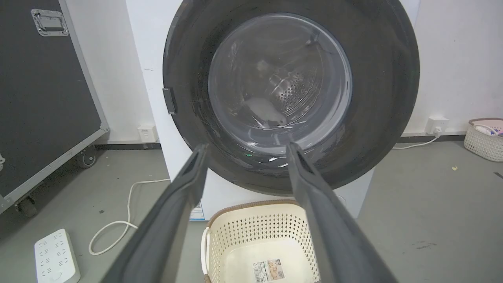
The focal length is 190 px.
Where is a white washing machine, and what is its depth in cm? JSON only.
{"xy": [275, 72], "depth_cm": 46.9}
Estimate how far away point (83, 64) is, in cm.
94.9
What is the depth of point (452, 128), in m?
1.07
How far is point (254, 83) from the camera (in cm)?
48.3
